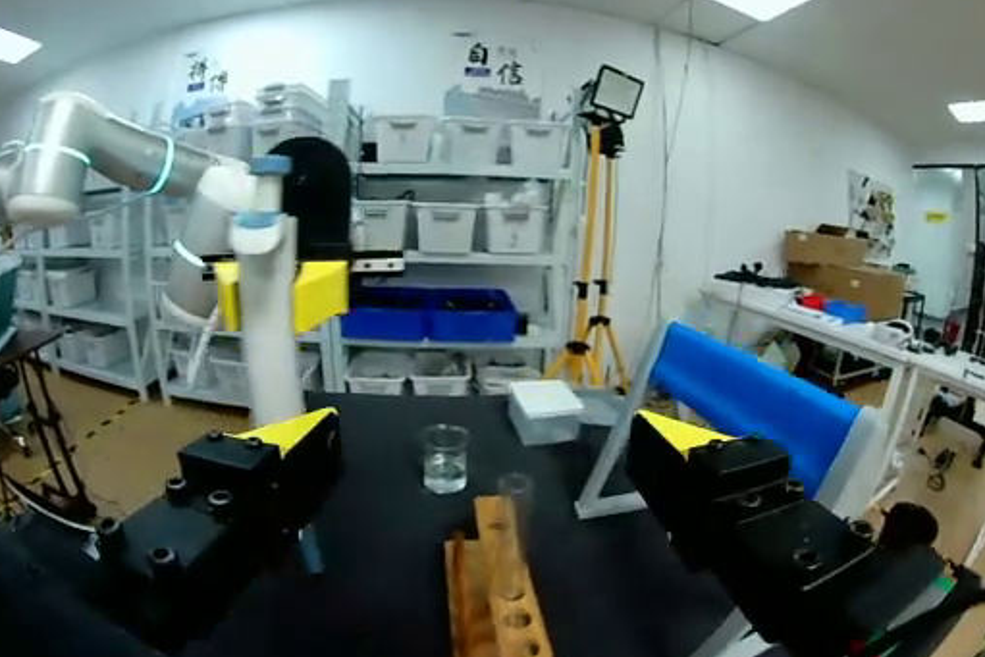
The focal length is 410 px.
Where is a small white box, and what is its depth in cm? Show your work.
Pixel: (444, 222)
Edges: (419, 228), (473, 228)
Size in pixels = 473 − 419 = 54 px
Actual size ≈ 24.3 cm
Depth = focal length × actual size / size in pixels = 410 × 24.3 / 54 = 184.5 cm
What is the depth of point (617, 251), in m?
2.556
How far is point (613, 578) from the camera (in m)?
0.335
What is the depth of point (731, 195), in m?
2.635
